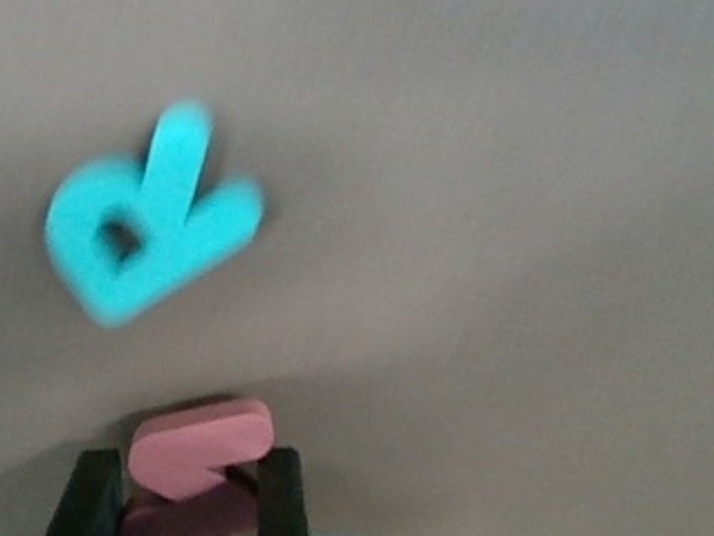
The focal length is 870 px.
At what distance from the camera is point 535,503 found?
0.18 metres

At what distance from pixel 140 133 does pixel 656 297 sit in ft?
0.33

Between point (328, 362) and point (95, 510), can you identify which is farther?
point (328, 362)

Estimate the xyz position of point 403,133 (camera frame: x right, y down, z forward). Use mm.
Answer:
(8, -24, 156)

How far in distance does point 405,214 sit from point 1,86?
75 millimetres

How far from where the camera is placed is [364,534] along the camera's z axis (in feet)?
0.60

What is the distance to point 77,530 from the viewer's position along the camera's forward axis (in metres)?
0.13

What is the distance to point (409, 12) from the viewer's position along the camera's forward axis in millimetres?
149

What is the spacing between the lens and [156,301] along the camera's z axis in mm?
159

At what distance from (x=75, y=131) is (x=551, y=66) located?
85mm

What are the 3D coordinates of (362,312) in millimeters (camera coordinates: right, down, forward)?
(1, 8, 166)

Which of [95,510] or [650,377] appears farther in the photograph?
[650,377]

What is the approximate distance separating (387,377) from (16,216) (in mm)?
76

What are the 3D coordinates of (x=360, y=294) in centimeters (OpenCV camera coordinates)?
(0.0, 0.5, 16.5)

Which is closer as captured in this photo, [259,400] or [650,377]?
[259,400]

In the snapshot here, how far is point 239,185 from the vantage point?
0.15 meters

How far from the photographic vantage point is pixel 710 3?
0.510 ft

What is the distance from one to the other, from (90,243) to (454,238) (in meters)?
0.07

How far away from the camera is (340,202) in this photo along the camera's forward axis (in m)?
0.16

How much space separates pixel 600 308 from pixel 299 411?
0.06 m

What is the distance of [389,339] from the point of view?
0.17m
